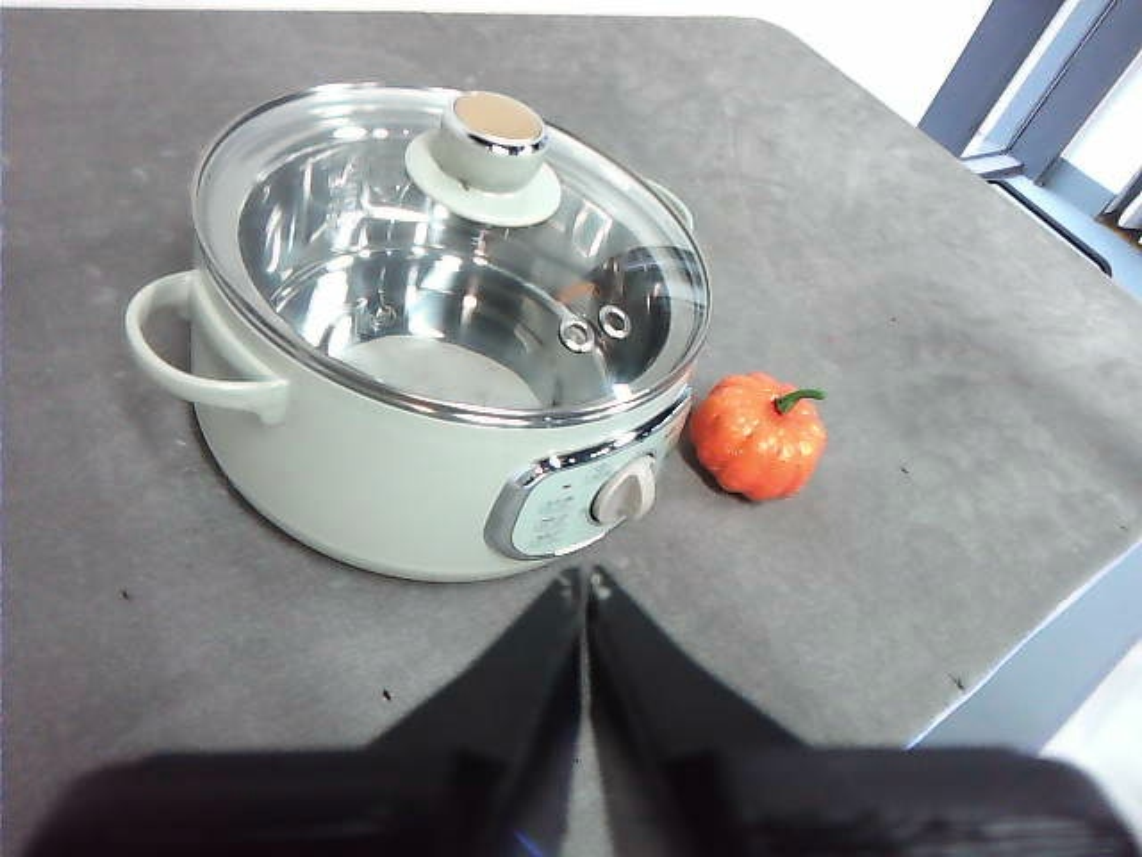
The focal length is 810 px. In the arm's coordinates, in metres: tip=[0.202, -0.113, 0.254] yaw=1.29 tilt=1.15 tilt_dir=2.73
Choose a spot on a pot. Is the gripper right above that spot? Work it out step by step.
Pot: at (418, 447)
Spot straight below the gripper: below the picture
Offset right in the picture ≈ -0.032 m
Offset up in the picture ≈ 0.140 m
Picture right, in the arm's axes = (cos(yaw), sin(yaw)) = (cos(1.29), sin(1.29)) = (0.277, 0.961)
Picture up, in the arm's axes = (-sin(yaw), cos(yaw)) = (-0.961, 0.277)
Move = offset right · picture right + offset up · picture up = -0.032 · (0.277, 0.961) + 0.140 · (-0.961, 0.277) = (-0.143, 0.008) m
New position = tip + move = (0.202, -0.113) + (-0.143, 0.008) = (0.059, -0.105) m
Length of the move = √((-0.143)² + 0.008²) = 0.143 m
Lined up (within 0.02 m)? 0.143 ≥ 0.02, so no
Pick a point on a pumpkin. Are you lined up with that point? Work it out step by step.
Pumpkin: at (757, 436)
Spot straight below the gripper: below the picture
Offset right in the picture ≈ 0.161 m
Offset up in the picture ≈ 0.259 m
Picture right, in the arm's axes = (cos(yaw), sin(yaw)) = (cos(1.29), sin(1.29)) = (0.277, 0.961)
Picture up, in the arm's axes = (-sin(yaw), cos(yaw)) = (-0.961, 0.277)
Move = offset right · picture right + offset up · picture up = 0.161 · (0.277, 0.961) + 0.259 · (-0.961, 0.277) = (-0.204, 0.226) m
New position = tip + move = (0.202, -0.113) + (-0.204, 0.226) = (-0.002, 0.113) m
Length of the move = √((-0.204)² + 0.226²) = 0.304 m
Lined up (within 0.02 m)? 0.304 ≥ 0.02, so no
